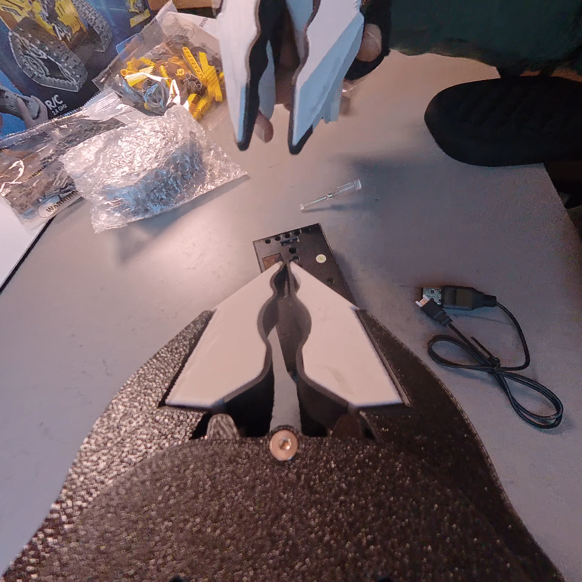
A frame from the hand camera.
the surface at (294, 101) / the surface at (521, 396) distance - 21.1 centimeters
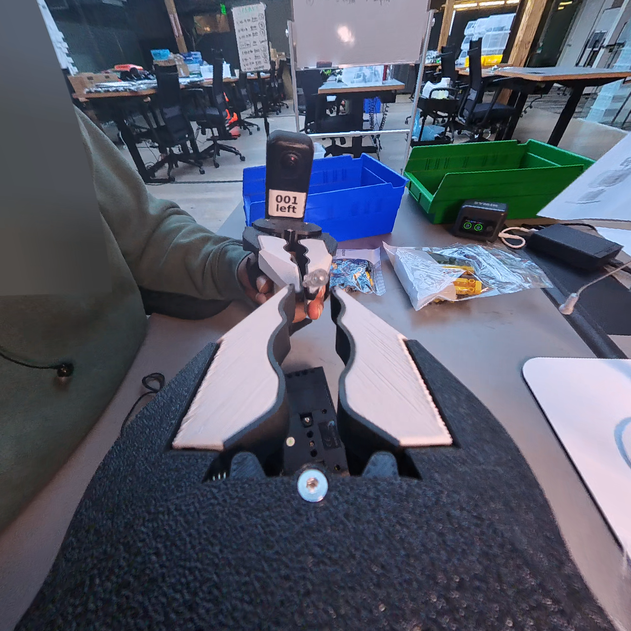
the surface at (411, 125) / the surface at (84, 303) distance - 255.2 centimeters
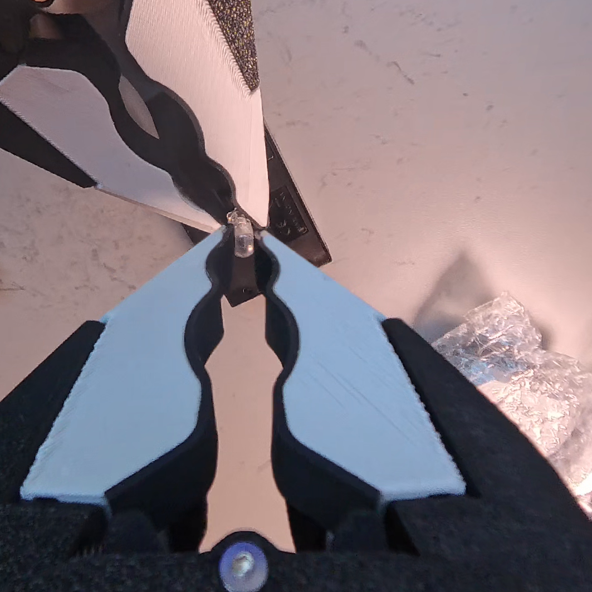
the surface at (572, 186) / the surface at (257, 109) distance - 17.6 centimeters
